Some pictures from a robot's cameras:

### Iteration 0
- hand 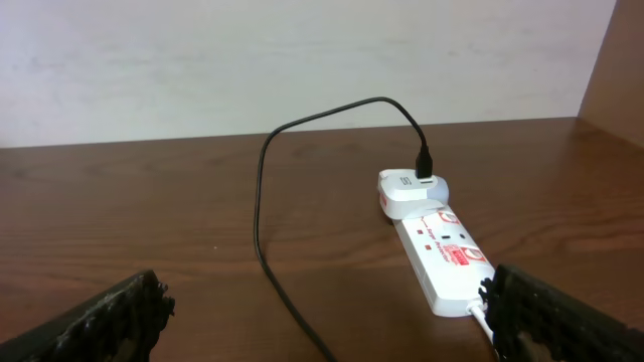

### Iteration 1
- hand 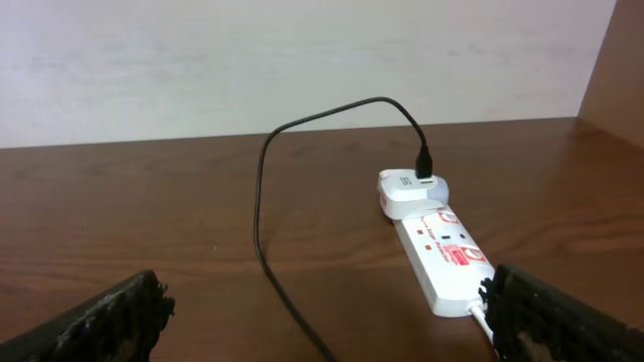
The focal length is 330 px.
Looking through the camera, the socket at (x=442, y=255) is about 0.293m away.
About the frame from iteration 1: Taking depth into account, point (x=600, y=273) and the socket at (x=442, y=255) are 0.155m apart.
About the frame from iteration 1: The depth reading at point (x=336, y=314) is 0.273m.
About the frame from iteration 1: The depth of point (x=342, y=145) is 0.553m.
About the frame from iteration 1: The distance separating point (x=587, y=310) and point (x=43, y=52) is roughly 0.707m.
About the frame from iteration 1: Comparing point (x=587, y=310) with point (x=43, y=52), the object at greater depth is point (x=43, y=52).
